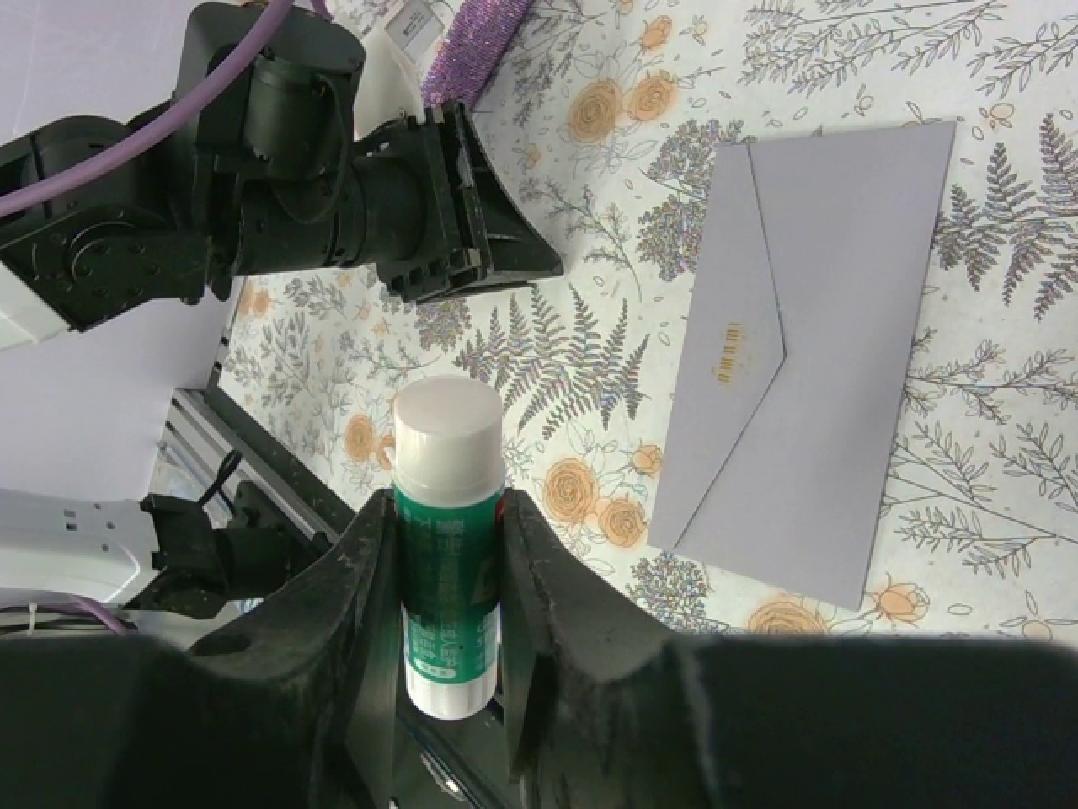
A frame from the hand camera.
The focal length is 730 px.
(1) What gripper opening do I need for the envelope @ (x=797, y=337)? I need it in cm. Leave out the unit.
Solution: 11.0
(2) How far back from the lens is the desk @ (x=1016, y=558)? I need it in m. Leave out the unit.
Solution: 0.288
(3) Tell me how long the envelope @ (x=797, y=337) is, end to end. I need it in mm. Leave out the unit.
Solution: 221
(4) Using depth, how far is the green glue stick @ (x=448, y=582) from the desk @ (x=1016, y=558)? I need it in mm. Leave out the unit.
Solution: 279
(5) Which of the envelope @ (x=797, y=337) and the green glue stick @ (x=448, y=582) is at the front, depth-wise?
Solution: green glue stick
